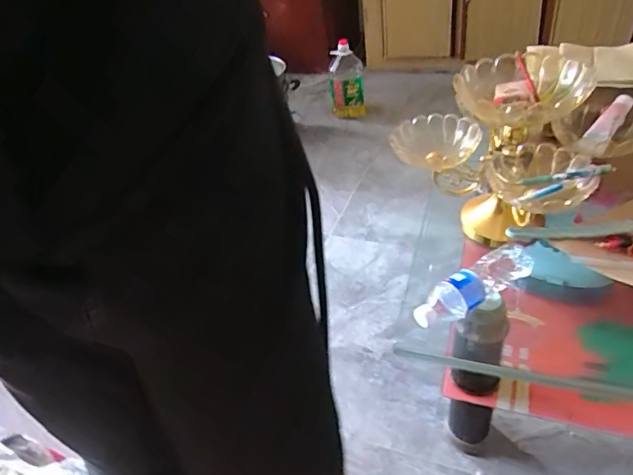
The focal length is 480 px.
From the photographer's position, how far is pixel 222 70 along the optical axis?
23.9 centimetres

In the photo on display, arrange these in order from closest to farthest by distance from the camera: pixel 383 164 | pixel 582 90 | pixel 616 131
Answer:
1. pixel 582 90
2. pixel 616 131
3. pixel 383 164

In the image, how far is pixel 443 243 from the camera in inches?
58.09

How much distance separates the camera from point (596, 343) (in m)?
0.954

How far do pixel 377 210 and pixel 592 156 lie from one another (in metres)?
0.937

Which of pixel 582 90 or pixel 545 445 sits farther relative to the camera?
pixel 545 445

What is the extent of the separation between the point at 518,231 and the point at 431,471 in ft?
1.831

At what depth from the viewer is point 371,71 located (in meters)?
2.460

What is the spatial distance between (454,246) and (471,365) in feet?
2.458

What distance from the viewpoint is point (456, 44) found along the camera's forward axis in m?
2.406

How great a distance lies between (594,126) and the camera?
0.804m

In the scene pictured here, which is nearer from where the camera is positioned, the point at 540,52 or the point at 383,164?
the point at 540,52

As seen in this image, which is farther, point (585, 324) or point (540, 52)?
point (585, 324)

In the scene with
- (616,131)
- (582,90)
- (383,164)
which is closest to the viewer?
(582,90)

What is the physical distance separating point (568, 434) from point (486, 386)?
0.944 feet

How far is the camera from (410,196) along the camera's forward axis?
1642 mm

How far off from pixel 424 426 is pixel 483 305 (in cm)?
44.1

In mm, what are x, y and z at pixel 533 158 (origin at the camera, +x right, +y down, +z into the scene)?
(364, -133, 805)

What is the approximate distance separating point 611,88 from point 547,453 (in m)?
0.732

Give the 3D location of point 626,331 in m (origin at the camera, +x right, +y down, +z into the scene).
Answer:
(0.607, 0.183, 0.938)

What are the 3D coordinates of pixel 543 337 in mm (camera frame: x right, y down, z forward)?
(471, 207, 996)

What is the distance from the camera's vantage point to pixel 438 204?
1575 mm

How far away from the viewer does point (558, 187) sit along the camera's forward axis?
711mm
